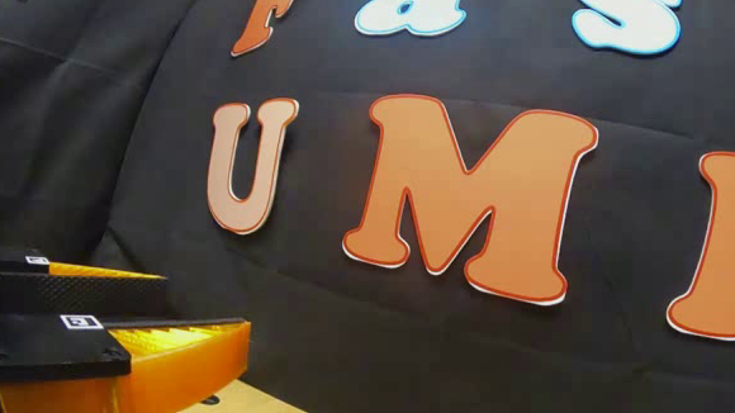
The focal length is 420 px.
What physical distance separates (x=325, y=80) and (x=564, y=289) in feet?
1.879

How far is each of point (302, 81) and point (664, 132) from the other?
2.065 ft

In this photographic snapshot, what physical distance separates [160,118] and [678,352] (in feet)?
4.148

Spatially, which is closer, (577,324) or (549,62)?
(577,324)

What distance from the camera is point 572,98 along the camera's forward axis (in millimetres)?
505

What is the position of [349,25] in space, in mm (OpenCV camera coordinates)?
(-51, -405, 735)

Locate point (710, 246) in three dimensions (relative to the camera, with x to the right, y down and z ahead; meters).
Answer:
(0.437, 0.044, 0.386)

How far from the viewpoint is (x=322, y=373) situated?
670mm

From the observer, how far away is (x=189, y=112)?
938 mm

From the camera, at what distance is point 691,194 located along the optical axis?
40.7 cm

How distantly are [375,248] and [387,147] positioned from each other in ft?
0.585

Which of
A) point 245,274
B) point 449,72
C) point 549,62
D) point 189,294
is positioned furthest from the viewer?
point 189,294

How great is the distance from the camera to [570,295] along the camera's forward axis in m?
0.473

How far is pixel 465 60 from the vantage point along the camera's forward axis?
23.54 inches

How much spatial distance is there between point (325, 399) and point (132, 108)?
0.985m

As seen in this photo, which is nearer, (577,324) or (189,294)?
(577,324)

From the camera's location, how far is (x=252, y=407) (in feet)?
2.206

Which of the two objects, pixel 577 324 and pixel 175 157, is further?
pixel 175 157

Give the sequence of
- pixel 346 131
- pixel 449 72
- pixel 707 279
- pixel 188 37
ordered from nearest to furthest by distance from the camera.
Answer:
pixel 707 279 → pixel 449 72 → pixel 346 131 → pixel 188 37

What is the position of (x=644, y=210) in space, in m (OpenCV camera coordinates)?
(0.352, -0.003, 0.437)

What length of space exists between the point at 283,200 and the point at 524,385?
530mm

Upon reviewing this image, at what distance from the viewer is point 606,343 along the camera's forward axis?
1.449 feet

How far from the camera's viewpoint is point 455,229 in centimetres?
55.9
